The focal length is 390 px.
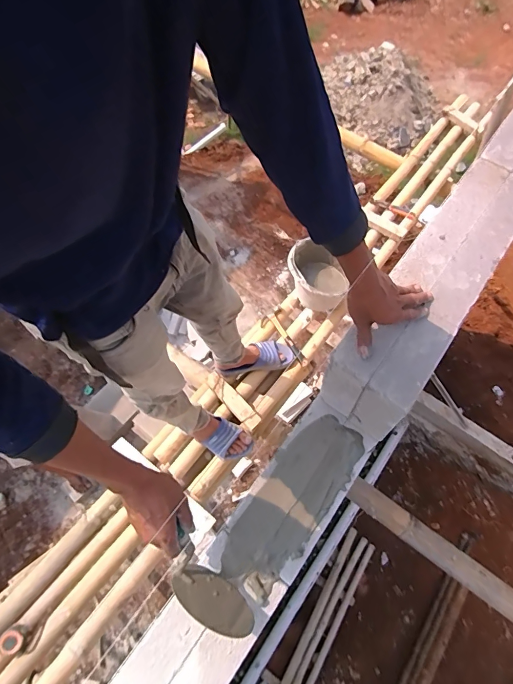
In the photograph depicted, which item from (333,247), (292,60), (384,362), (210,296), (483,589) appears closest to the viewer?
(292,60)

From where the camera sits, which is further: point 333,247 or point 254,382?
point 254,382

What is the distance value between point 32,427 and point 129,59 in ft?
1.269

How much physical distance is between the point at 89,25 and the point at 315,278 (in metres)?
1.329

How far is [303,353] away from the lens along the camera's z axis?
1.461 meters

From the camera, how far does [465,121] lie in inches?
80.40

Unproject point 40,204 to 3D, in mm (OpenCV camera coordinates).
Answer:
(-144, -93, 269)

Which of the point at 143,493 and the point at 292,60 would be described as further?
the point at 143,493

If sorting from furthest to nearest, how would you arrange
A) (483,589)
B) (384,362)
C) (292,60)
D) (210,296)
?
(483,589) > (210,296) > (384,362) > (292,60)

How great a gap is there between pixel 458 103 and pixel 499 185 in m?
1.837

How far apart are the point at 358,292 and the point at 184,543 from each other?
18.25 inches

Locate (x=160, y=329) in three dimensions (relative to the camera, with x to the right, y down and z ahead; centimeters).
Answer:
(-16.7, -2.2, 69.3)

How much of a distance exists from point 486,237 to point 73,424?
2.463 ft

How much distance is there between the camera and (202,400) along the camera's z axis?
1.426 m

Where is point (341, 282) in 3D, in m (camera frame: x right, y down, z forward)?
(0.353, -0.243, 1.564)

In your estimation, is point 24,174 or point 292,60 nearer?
point 24,174

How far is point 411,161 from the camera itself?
199.1 cm

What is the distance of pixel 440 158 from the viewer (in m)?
2.064

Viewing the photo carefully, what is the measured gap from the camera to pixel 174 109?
13.25 inches

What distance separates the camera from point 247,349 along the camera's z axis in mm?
1397

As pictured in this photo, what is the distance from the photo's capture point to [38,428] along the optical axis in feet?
1.517

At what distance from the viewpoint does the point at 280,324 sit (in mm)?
1523

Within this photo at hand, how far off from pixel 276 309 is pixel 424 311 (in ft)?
3.096
